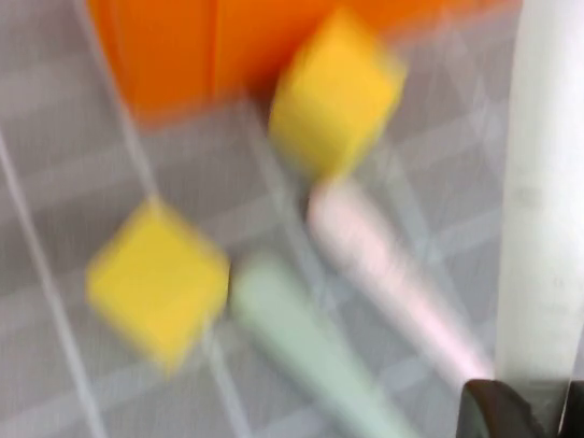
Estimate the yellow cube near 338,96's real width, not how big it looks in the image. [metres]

0.045 meters

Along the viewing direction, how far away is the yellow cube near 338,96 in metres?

0.268 meters

